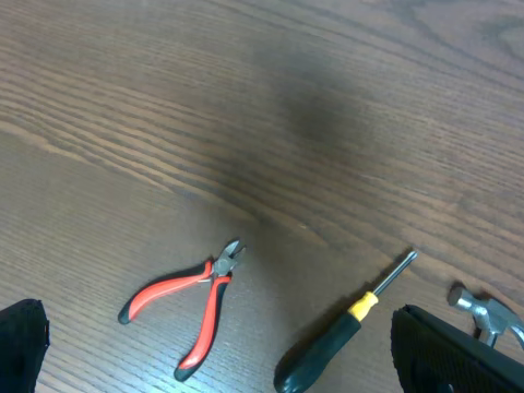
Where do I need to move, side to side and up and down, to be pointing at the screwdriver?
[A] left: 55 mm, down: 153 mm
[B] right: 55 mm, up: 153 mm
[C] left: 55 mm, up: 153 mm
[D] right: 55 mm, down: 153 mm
[D]

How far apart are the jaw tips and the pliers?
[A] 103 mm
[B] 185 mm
[B]

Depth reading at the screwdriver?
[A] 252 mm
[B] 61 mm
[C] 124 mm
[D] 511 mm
[A]

